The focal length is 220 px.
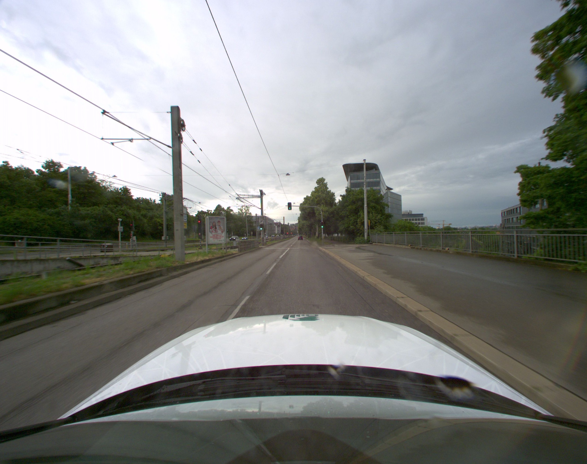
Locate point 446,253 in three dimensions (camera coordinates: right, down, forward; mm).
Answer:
(8831, 1336, 13019)

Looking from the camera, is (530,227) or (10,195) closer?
(530,227)

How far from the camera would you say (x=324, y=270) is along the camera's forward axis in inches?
351

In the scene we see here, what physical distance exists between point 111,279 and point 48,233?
30.8m

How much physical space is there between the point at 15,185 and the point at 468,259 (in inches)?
2284

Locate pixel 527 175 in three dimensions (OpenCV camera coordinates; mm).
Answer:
(11590, -2763, 11073)

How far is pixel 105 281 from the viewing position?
567 centimetres

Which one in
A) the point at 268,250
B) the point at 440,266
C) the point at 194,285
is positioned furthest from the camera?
the point at 268,250

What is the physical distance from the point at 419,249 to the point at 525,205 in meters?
6.13

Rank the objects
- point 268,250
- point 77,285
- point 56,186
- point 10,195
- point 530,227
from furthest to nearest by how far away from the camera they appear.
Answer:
point 56,186 > point 10,195 > point 268,250 > point 530,227 > point 77,285

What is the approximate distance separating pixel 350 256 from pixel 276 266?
5.06 m

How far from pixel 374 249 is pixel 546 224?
33.0 feet

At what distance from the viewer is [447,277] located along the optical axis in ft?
21.8

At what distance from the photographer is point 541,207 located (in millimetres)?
11426

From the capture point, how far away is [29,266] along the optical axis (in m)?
8.88

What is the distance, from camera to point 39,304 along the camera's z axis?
161 inches

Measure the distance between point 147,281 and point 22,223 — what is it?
104 feet

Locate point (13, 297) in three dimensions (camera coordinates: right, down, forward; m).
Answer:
(-5.28, 1.22, 4.08)

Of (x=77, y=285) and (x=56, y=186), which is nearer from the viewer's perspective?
(x=77, y=285)

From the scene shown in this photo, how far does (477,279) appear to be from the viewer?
643 cm

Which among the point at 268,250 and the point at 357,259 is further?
the point at 268,250

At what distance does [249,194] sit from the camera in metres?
31.7

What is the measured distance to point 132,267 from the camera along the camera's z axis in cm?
754
